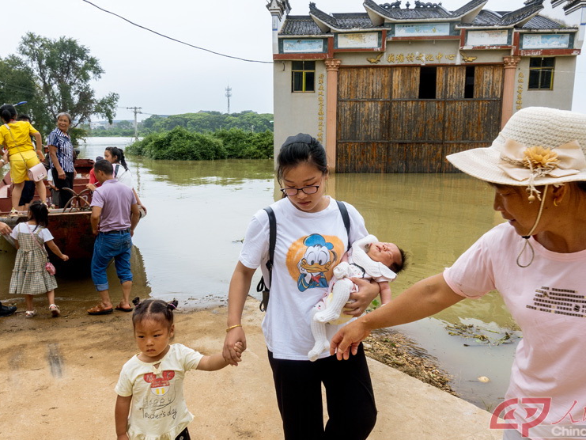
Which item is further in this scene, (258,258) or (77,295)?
(77,295)

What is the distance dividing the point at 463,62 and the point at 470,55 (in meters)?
0.35

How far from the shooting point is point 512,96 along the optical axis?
17.5m

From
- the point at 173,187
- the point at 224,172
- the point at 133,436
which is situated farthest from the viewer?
the point at 224,172

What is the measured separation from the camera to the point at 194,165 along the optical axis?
26283mm

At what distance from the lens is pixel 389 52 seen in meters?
17.5

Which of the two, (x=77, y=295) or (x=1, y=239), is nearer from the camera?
(x=77, y=295)

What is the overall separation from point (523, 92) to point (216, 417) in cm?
1806

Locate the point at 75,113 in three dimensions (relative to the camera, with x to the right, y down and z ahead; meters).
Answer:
(-19.02, -9.30, 41.74)

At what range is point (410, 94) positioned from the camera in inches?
704

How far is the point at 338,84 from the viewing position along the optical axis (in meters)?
17.9

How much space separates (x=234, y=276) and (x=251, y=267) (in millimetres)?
114

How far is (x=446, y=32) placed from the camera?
17022 millimetres

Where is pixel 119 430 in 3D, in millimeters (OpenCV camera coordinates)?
(-726, 880, 2009)

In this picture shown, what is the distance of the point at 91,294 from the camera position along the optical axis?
5.89 metres

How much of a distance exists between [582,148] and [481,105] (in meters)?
18.0

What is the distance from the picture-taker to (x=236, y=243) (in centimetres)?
836

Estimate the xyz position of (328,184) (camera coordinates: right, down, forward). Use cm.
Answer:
(116, -115, 1579)

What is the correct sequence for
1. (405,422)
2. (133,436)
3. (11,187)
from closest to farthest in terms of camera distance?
(133,436) < (405,422) < (11,187)

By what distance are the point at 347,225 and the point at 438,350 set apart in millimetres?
2630

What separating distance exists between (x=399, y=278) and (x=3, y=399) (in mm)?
4628

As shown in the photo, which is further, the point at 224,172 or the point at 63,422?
the point at 224,172

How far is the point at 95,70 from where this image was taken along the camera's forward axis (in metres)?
42.1
